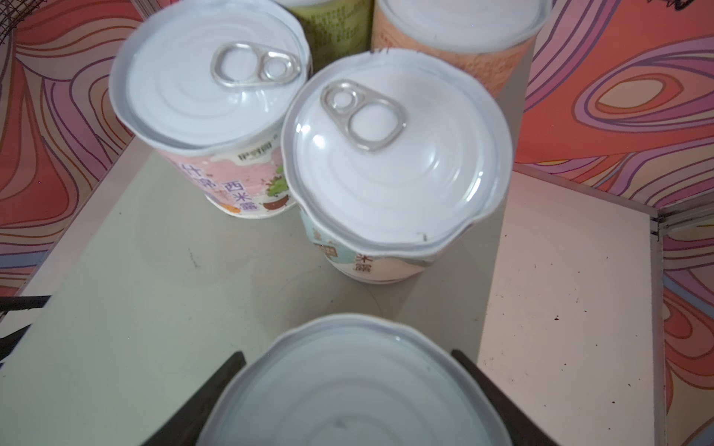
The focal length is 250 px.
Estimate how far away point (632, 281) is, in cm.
46.4
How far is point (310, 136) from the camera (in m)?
0.086
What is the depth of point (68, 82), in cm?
50.1
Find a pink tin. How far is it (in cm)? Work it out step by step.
Pixel: (208, 97)
Edge pixels: (109, 90), (285, 112)
Size in the image = √((285 - 109)² + (112 - 90)²) = 177 px
Actual size ≈ 6.7 cm
Depth = focal length · actual size / size in the image = 250 · 6.7 / 177 = 9.5 cm
